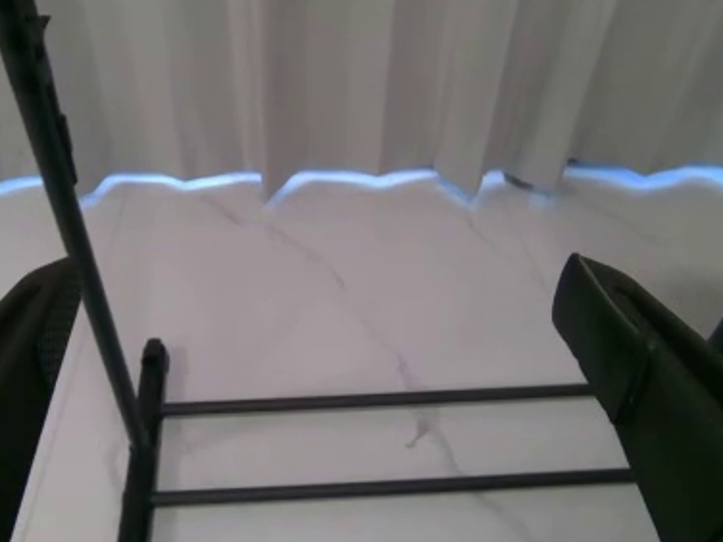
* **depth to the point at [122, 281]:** 107.6 cm
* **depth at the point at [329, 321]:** 104.4 cm
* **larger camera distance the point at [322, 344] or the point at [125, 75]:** The point at [125, 75]
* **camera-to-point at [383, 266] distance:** 116.6 cm
